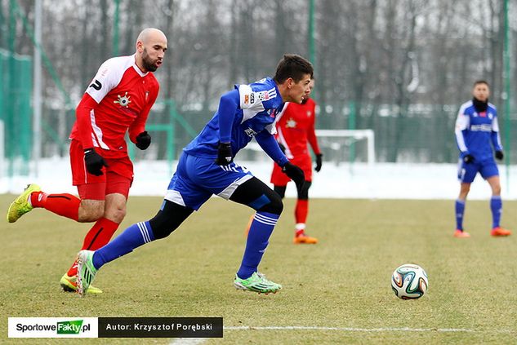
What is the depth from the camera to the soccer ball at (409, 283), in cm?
1268.0
